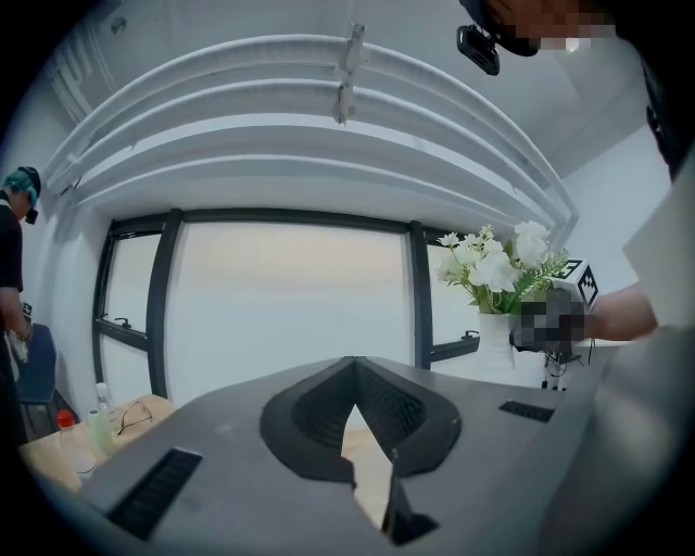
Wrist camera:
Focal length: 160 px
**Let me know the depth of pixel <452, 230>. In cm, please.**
109.9 centimetres

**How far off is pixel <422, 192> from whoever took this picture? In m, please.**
0.770 metres

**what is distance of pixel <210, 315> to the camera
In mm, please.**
745 millimetres

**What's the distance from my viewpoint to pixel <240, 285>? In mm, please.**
818 millimetres

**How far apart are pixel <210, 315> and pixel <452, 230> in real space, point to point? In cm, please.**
169.3 centimetres

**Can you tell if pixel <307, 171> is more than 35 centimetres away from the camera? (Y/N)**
Y

